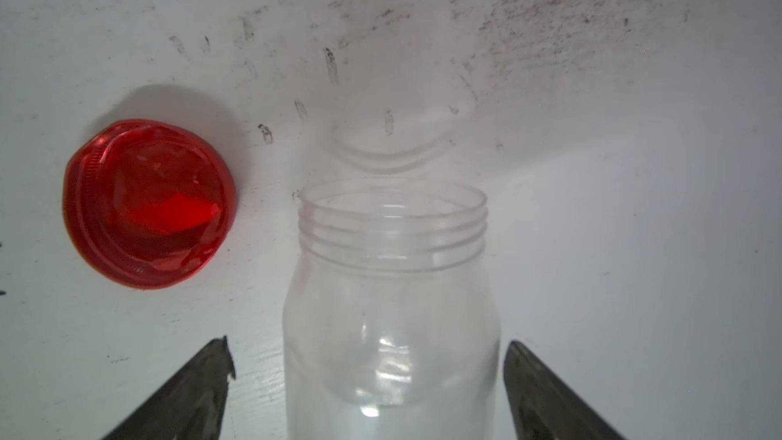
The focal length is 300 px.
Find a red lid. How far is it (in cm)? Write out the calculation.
Position in the image: (149, 189)
Edges: (83, 256), (213, 148)
Size in the image = √((213 − 83)² + (256 − 148)²) = 169 px
Actual size ≈ 6.6 cm
Depth = focal length × actual size ÷ size in the image = 300 × 6.6 ÷ 169 = 11.7 cm
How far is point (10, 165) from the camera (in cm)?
12.7
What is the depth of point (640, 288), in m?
0.157
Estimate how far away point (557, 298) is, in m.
0.154
